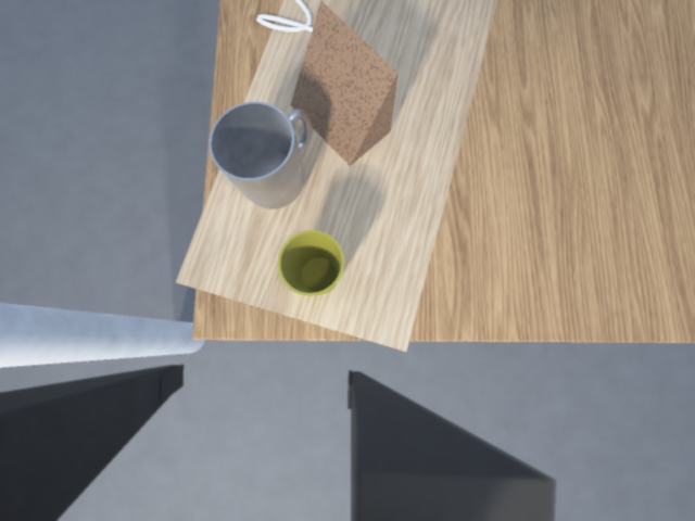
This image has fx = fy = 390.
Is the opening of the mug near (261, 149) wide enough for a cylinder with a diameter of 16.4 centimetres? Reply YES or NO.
NO
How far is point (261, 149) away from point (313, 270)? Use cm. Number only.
16.4
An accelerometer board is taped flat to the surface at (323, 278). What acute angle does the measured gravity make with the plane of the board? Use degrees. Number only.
90
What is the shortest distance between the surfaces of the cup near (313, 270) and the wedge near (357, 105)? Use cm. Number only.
11.7
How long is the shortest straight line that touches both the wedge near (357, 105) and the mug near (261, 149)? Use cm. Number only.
3.0
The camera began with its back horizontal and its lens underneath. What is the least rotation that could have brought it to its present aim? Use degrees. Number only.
12
